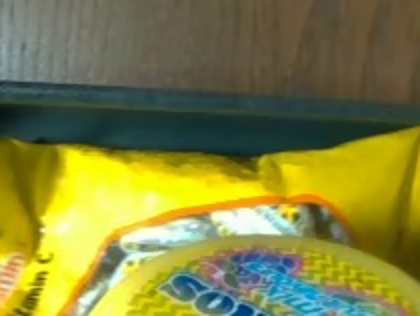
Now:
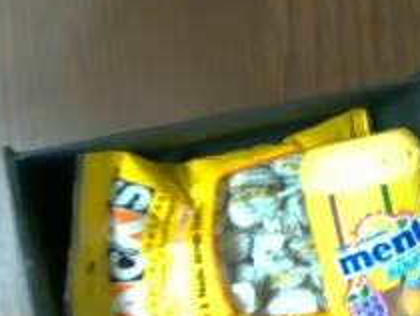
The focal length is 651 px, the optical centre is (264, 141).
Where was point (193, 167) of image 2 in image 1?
[63, 165]
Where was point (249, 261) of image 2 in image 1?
out of view
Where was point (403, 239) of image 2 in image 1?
out of view
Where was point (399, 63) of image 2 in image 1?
out of view
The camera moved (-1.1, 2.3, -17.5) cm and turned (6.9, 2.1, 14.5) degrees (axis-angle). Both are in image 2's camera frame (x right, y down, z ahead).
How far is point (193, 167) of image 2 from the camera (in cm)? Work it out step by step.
Same point in image 1: (63, 165)
Lens distortion: small
Without the rotation = (63, 165) rotated by (-6.9, -2.1, -14.5) degrees = (56, 299)
Parallax in x = 56 - 193 = -137 px
Pixels from centre = 56 - 264 = -208 px
Depth = (focal length × move right - pixels from centre × move ahead) / parallax = (651 × (-1.1) - (-208) × (-17.5)) / (-137) = (-716.1 - 3640) / (-137) = -4356.1 / (-137) = 31.8 cm
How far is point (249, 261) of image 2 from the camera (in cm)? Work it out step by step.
Same point in image 1: out of view, so can't triangulate
Estimated depth ≈ 30.9 cm
